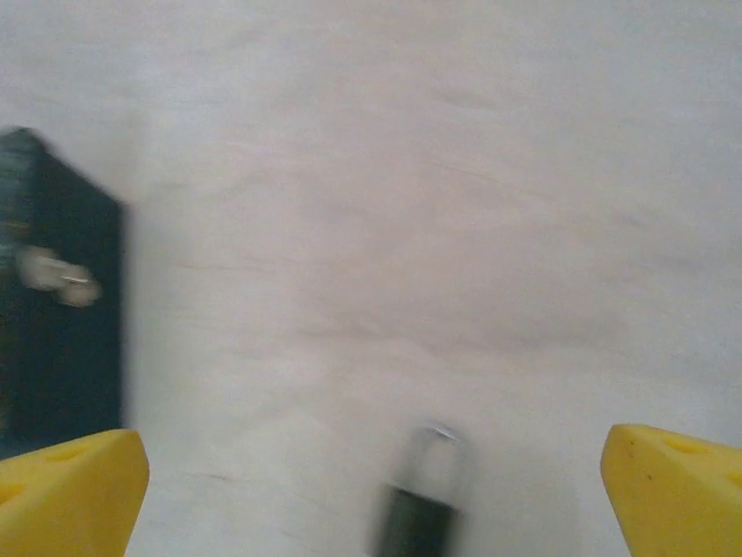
Operator: how do i move the hand so it points straight at the small dark padlock located at (419, 519), left/right and up/down
Reply in plain English.
Robot: Just 21 mm to the right and 103 mm down.
Operator: What forward distance along the approach axis separates the fingertips from the small dark padlock located at (419, 519)? Reply in plain English.
Robot: Something like 60 mm.
